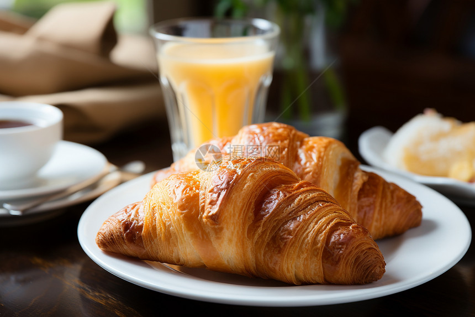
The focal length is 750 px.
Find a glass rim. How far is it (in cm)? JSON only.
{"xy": [250, 21], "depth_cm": 58.9}
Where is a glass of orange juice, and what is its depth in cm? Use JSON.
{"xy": [213, 76], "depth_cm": 54.9}
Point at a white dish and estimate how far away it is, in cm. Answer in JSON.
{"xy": [235, 289], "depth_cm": 35.6}
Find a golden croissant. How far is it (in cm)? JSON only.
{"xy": [246, 226], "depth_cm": 37.6}
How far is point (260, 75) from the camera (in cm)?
56.9
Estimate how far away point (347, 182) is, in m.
0.428
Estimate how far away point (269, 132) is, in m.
0.426
